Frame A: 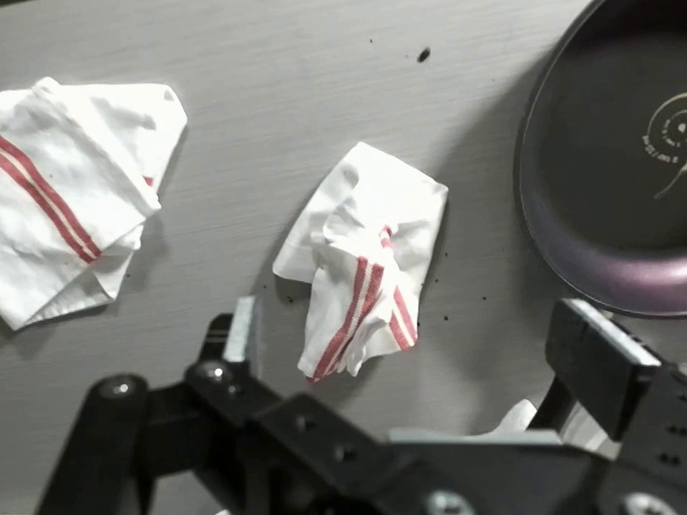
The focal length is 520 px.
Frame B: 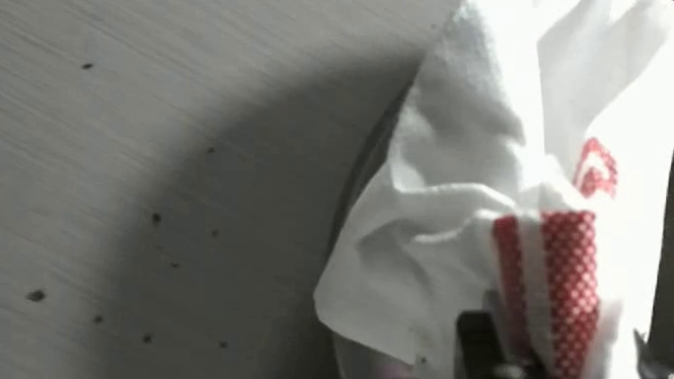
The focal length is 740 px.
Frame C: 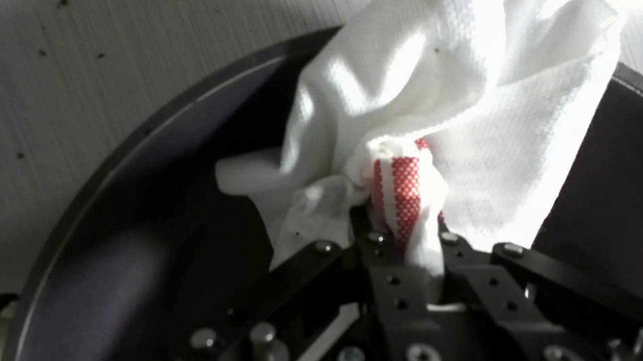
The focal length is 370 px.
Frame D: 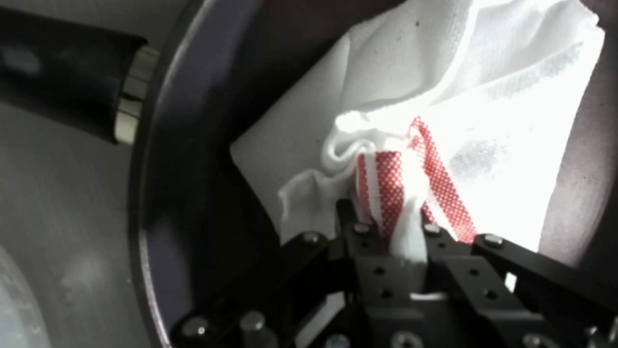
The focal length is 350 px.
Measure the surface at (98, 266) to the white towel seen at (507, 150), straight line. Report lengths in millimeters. Approx. 222 millimeters.
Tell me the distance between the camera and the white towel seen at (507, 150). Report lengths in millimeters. Approx. 165 millimeters.
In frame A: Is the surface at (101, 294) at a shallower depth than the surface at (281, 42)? No.
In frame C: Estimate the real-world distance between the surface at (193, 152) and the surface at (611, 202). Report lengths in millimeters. Approx. 197 millimeters.
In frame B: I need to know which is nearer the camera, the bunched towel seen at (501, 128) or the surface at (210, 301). The bunched towel seen at (501, 128).
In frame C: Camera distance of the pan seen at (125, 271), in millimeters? Approx. 161 millimeters.
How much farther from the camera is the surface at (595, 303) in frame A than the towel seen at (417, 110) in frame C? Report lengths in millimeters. 316 millimeters.
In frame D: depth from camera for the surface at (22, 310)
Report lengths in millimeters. Approx. 200 millimeters.
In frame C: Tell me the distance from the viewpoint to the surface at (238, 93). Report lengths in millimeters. Approx. 144 millimeters.
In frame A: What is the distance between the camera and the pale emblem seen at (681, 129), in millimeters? Approx. 470 millimeters.
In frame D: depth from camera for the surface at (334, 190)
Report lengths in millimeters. Approx. 160 millimeters.
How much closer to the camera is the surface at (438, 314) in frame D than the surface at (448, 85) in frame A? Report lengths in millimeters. 356 millimeters.
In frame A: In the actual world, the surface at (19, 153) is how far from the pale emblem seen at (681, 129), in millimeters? Approx. 563 millimeters.
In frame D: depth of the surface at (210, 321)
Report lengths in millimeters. Approx. 83 millimeters.
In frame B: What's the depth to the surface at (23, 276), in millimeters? Approx. 417 millimeters.
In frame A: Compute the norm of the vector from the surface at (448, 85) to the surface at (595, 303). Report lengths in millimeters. Approx. 225 millimeters.
